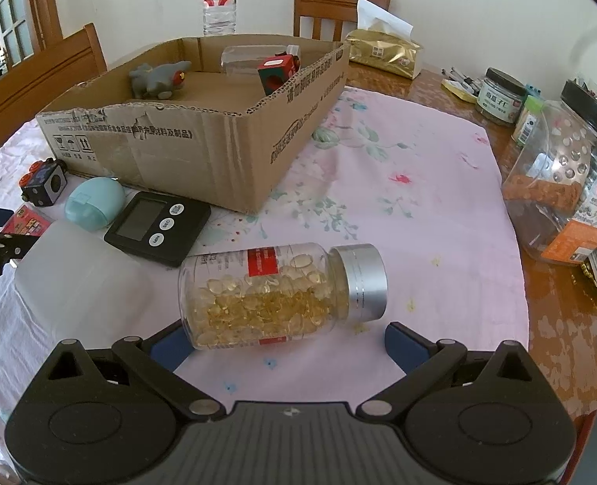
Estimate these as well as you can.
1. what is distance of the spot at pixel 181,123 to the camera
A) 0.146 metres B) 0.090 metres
A)
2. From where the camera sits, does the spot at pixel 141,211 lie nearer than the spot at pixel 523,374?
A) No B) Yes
A)
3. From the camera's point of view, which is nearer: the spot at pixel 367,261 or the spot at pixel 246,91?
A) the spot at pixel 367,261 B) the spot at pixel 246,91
A)
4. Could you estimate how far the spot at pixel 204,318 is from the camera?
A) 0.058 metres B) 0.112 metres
B)
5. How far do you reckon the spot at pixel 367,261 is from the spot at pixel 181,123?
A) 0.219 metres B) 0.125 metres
B)
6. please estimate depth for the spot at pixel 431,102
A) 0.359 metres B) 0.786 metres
A)
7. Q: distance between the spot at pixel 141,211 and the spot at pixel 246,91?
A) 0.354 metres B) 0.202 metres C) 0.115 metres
B)
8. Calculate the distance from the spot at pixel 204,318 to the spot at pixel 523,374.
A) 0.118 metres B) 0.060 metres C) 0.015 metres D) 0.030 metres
A)
